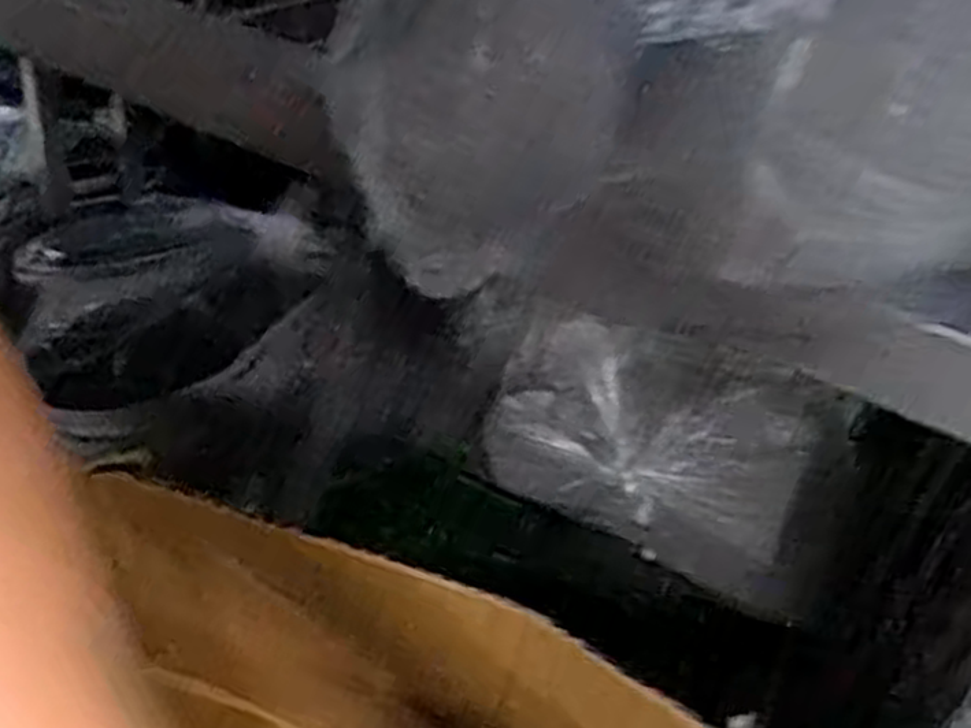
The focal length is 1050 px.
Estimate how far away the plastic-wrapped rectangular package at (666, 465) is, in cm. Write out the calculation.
Endpoints: (503, 373), (839, 529)
Physical size ≈ 23.7 cm
Size in pixels = √((839 − 503)² + (529 − 373)²) = 370 px
Depth = focal length × physical size / size in pixels = 1050 × 23.7 / 370 = 67.3 cm
